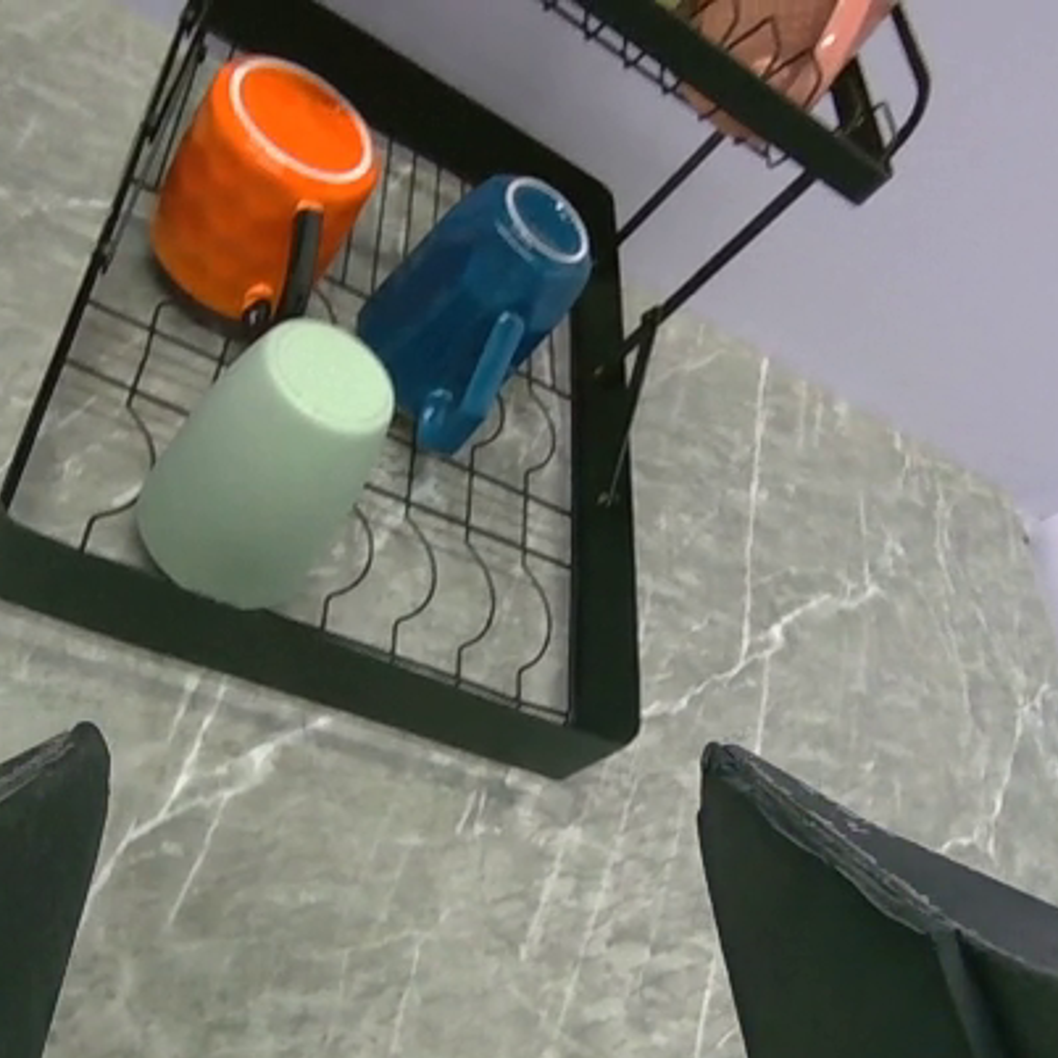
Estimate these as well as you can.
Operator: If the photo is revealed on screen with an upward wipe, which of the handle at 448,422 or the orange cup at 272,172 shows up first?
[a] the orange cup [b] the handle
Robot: b
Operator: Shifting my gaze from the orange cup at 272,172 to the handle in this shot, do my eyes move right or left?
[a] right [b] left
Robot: a
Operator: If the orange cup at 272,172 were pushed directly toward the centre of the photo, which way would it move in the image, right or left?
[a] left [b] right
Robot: b
